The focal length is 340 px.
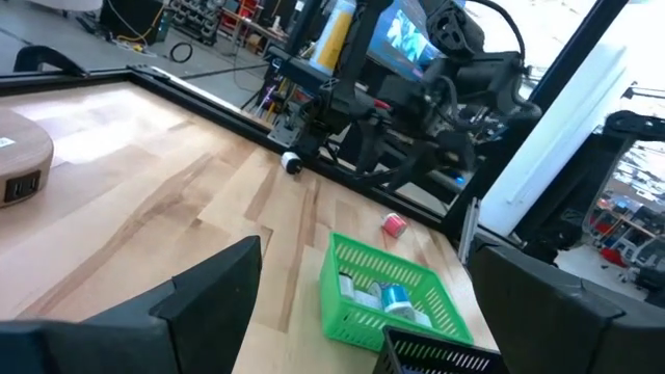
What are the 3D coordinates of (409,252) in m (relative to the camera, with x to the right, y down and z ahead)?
(0.128, 0.108, 0.580)

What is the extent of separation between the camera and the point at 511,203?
13.062ft

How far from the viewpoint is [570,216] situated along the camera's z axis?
0.744 metres

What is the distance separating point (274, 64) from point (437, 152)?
0.831 meters

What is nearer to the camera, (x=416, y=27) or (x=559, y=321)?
(x=559, y=321)

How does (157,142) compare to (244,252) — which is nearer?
(244,252)

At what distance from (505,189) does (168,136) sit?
163.72 inches

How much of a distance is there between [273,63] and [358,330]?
0.982m

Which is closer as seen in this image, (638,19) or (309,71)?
(309,71)

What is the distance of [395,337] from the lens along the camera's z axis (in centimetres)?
28.8

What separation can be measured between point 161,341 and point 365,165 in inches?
16.92

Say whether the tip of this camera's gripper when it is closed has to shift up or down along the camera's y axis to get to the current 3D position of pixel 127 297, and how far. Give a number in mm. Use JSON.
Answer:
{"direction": "down", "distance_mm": 63}

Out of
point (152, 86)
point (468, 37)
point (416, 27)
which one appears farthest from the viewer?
point (416, 27)

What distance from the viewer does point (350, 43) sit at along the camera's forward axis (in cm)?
64.4

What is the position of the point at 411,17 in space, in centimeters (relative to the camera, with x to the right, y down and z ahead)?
(24.9, -56.5, 109.1)

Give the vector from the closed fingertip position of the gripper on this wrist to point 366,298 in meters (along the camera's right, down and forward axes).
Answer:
(0.022, 0.095, 0.245)

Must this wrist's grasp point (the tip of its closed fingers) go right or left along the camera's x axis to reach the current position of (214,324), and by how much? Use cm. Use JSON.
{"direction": "left", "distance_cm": 3.7}

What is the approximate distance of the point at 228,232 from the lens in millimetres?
386

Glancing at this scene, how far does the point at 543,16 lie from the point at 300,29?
403.2cm

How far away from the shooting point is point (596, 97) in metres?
3.488

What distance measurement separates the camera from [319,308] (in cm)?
34.9

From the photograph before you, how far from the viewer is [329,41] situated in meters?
1.009

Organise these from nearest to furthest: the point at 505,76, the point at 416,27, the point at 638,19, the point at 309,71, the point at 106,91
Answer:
the point at 505,76 < the point at 106,91 < the point at 309,71 < the point at 416,27 < the point at 638,19

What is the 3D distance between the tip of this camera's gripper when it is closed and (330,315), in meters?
0.220

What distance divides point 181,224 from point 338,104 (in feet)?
1.246

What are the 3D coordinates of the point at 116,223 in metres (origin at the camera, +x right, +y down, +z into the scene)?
(-0.206, 0.032, 0.315)

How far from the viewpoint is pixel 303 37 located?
1087mm
